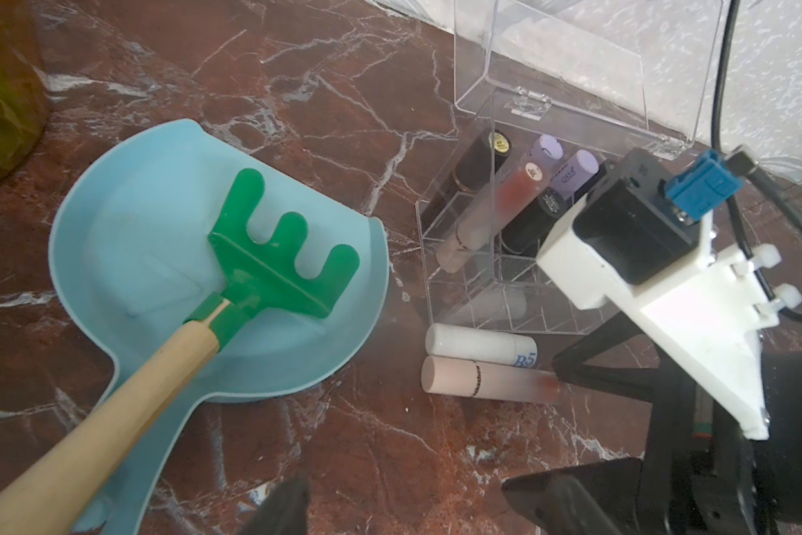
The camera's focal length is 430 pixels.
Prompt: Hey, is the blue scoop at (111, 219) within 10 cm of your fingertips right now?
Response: no

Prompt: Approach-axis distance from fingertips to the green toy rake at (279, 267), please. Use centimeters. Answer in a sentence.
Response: Looking down the gripper's axis, the fingertips are behind the green toy rake at (279, 267) by 13.1 cm.

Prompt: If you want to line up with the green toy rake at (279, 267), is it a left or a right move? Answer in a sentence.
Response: To grasp the green toy rake at (279, 267), the jaws have to slide left.

